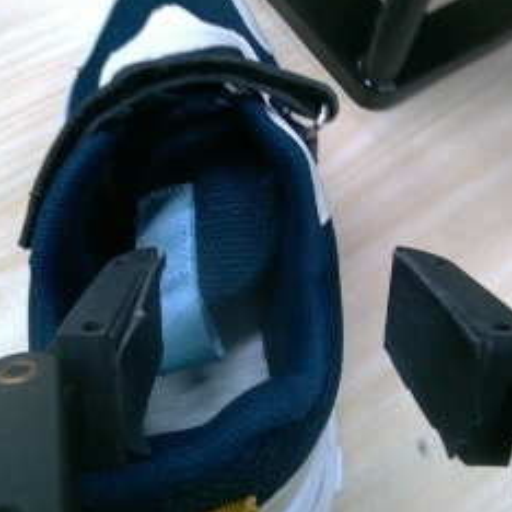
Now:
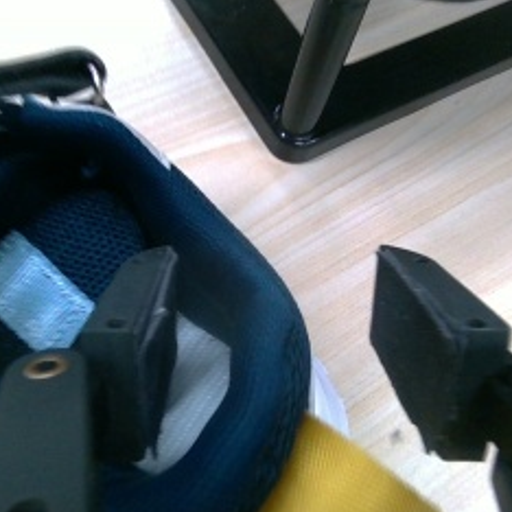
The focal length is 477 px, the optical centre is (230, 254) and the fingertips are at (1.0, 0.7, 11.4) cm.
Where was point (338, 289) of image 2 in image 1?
[424, 224]
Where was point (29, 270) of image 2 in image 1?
[178, 221]
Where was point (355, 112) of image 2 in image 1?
[435, 56]
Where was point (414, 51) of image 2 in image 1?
out of view
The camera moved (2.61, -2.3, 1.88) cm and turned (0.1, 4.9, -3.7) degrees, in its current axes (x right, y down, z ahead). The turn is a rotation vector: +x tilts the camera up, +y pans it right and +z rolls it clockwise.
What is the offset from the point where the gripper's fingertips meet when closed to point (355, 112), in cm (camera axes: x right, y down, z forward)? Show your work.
Match in image 1: (435, 56)
Lens distortion: small
Without the rotation = (435, 56) rotated by (-0.1, -4.9, 3.7) degrees = (400, 75)
Shift in x = 400 - 355 = 45 px
Pixels from centre = 400 - 230 = 170 px
Depth = (focal length · move right - pixels from centre · move ahead) / shift = (477 · 2.61 - 170 · 1.88) / 45 = (1244.97 - 319.6) / 45 = 925.37 / 45 = 20.6 cm
Right of the camera = (x - centre x) · depth / focal length = (355 - 230) · 20.6 / 477 = 5.4 cm
Down from the camera = (y - centre y) · depth / focal length = (112 - 254) · 20.6 / 477 = -6.1 cm
Offset = (right, down, depth) - fingertips = (5.4, -6.1, 20.6) - (1.0, 0.7, 11.4) = (4.4, -6.8, 9.2) cm
Is that point where the fingertips would close? no
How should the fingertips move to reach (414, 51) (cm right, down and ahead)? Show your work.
Match in image 1: out of view, so can't triangulate
Depth ≈ 21.7 cm
Right of the camera = (x - centre x) · depth / focal length = (414 - 230) · 21.7 / 477 = 8.4 cm
Down from the camera = (y - centre y) · depth / focal length = (51 - 254) · 21.7 / 477 = -9.2 cm
Offset = (right, down, depth) - fingertips = (8.4, -9.2, 21.7) - (1.0, 0.7, 11.4) = (7.4, -9.9, 10.3) cm
Is that point where the fingertips would close? no
